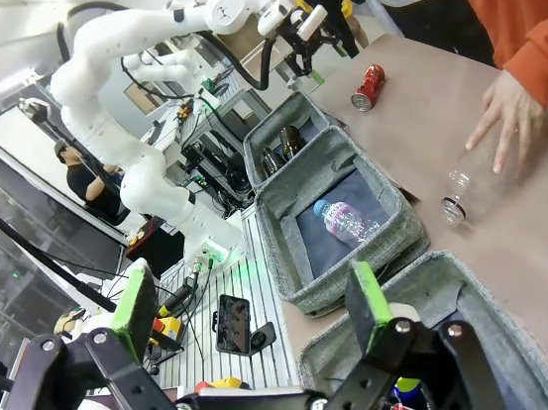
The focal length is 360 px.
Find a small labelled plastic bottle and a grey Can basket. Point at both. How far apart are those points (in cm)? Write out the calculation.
Small labelled plastic bottle: pixel (345, 224), depth ≈ 58.7 cm
Grey Can basket: pixel (332, 156), depth ≈ 70.6 cm
Offset in the image plane ≈ 12.1 cm
Depth offset = 70.6 − 58.7 = 11.9 cm
Straight-line distance = √(offset in the image plane² + depth offset²) = √(12.1² + 11.9²) = 17.0 cm
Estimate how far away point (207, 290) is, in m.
1.031
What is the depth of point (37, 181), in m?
3.704
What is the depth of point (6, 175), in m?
3.539
